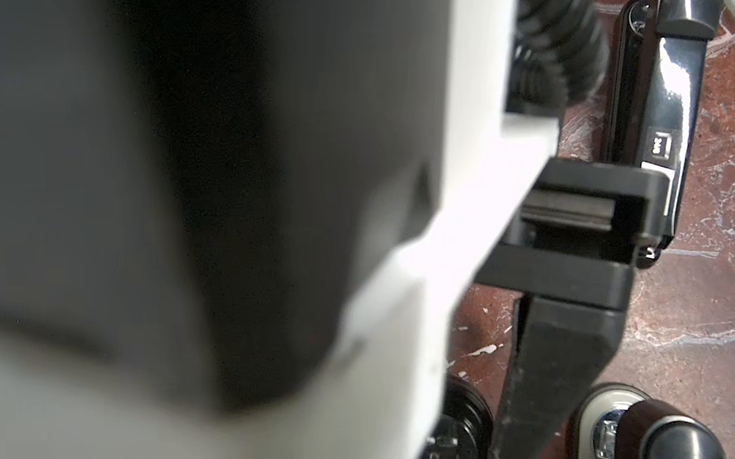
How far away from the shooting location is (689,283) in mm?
175

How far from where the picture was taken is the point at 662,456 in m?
0.108

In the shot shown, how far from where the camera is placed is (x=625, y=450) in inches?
4.79

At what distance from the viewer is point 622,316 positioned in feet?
0.272

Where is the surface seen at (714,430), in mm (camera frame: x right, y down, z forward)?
(154, 83, 152)

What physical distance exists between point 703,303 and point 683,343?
0.86 inches

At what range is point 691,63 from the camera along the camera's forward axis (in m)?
0.165

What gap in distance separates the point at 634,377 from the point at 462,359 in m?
0.081

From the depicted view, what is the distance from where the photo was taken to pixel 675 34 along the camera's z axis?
167 mm

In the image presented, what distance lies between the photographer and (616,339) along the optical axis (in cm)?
8.2

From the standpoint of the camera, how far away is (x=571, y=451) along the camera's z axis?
163 mm

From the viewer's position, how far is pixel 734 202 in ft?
0.601

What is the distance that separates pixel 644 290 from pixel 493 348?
7.9cm

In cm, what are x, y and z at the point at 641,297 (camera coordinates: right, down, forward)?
(13.3, 3.1, 17.8)

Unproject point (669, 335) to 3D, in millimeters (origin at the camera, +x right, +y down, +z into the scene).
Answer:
(143, 46, 170)
